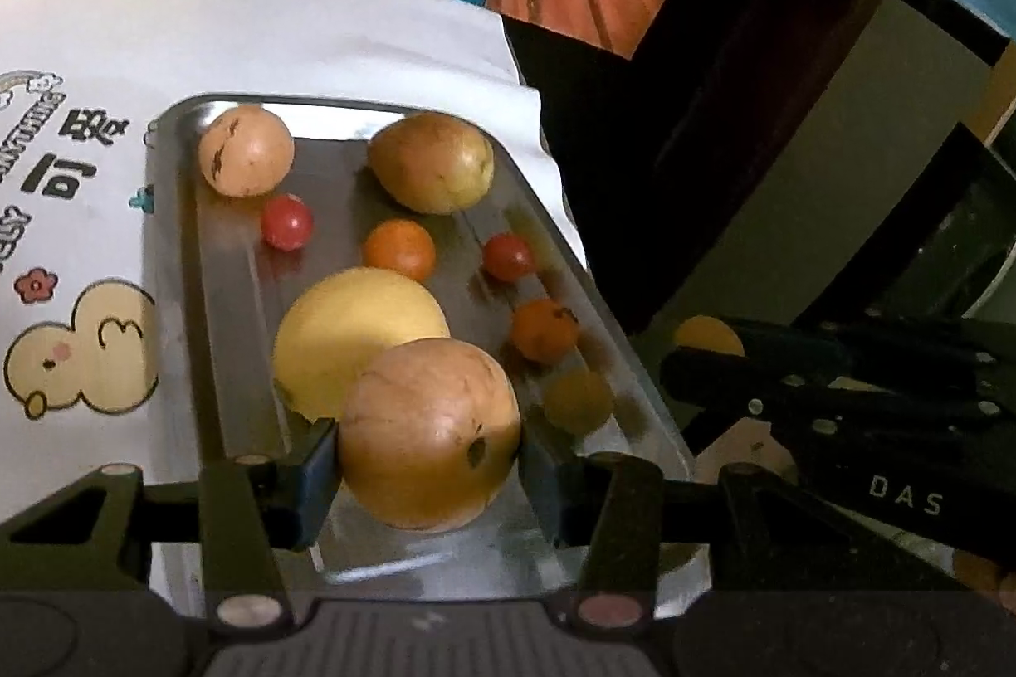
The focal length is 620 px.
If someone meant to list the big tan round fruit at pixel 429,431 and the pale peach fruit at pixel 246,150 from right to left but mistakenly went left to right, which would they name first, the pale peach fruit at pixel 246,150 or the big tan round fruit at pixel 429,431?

The pale peach fruit.

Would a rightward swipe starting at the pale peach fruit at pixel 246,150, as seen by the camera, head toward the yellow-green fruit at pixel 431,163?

Yes.

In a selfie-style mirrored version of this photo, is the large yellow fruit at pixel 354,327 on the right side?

Yes.

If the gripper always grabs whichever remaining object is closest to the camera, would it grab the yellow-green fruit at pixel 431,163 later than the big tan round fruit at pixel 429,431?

Yes.

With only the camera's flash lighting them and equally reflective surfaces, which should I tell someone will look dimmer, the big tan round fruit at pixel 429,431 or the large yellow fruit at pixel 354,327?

The large yellow fruit.

